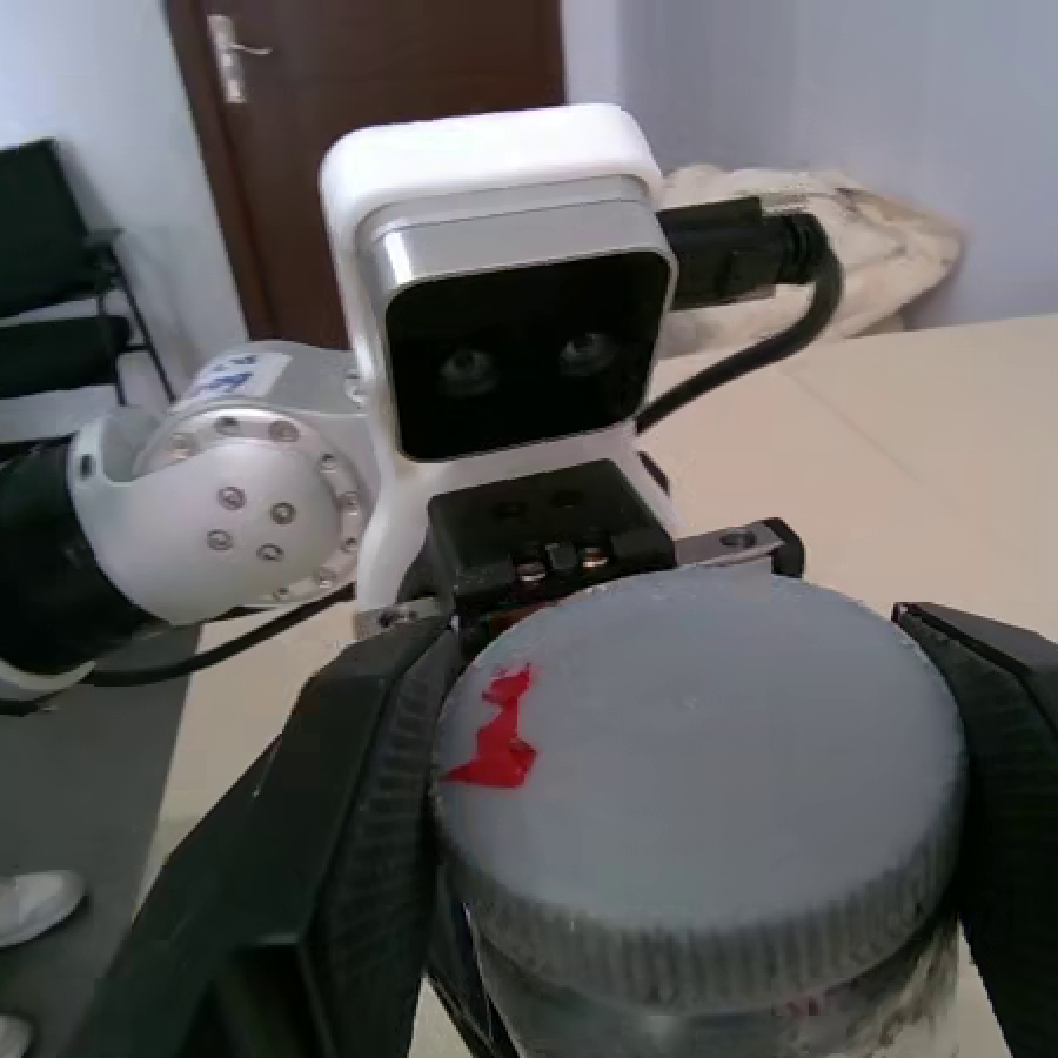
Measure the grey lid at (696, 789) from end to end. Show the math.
Physical size ≈ 4.5 cm
Edges: (436, 789), (962, 789)
Apparent size = 962 - 436 = 526 px
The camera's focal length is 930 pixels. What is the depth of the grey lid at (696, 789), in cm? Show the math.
Depth = focal length · physical size / apparent size = 930 · 4.5 / 526 = 8.0 cm
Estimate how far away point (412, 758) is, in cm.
8.0
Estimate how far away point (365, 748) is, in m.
0.072
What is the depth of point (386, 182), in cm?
12.1
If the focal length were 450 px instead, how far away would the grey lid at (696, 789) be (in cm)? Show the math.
Depth = focal length · physical size / apparent size = 450 · 4.5 / 526 = 3.8 cm
